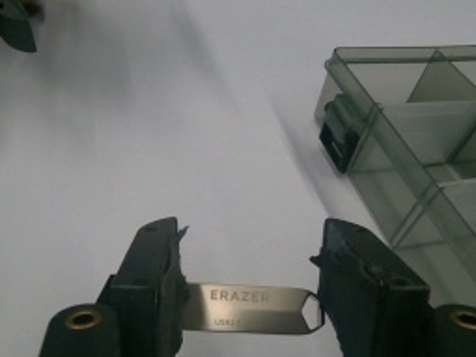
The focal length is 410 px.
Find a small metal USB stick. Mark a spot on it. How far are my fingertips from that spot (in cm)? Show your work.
Where the fingertips would meet: pixel (247, 248), depth ≈ 11.2 cm
Small metal USB stick: pixel (251, 309), depth ≈ 8.8 cm
Ahead = object depth - fingertip depth = 8.8 - 11.2 = -2.4 cm
Right of the fingertips ≈ -0.1 cm
Down from the fingertips ≈ 1.2 cm
Straight-line distance = √(ahead² + right² + down²) = √((-2.4)² + (-0.1)² + 1.2²) = 2.7 cm
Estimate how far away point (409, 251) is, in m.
0.17
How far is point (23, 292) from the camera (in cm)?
15.3
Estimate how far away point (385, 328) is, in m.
0.07
